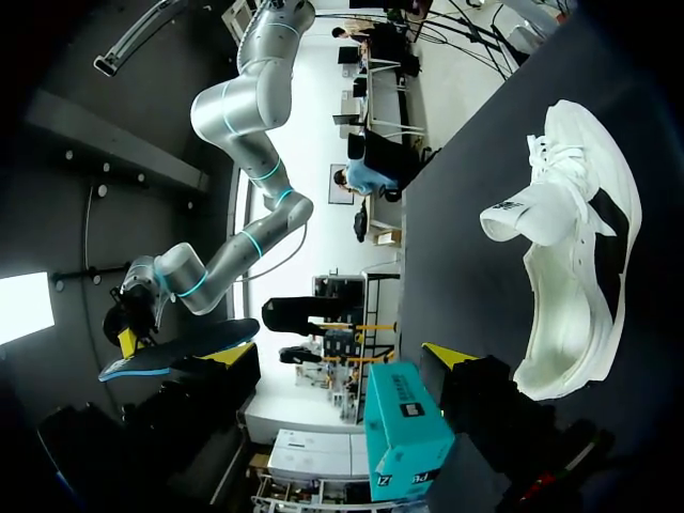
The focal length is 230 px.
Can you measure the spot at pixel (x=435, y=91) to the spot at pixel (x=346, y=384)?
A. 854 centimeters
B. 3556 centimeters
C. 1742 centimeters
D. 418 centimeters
D. 418 centimeters
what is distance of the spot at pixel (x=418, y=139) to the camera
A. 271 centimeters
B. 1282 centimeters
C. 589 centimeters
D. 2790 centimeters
A. 271 centimeters
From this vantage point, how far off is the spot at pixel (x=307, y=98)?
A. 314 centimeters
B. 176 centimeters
A. 314 centimeters
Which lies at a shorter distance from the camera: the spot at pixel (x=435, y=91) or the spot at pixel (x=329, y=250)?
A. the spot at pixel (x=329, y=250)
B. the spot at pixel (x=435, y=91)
B. the spot at pixel (x=435, y=91)
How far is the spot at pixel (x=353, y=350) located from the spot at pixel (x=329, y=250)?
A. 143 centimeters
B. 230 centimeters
A. 143 centimeters
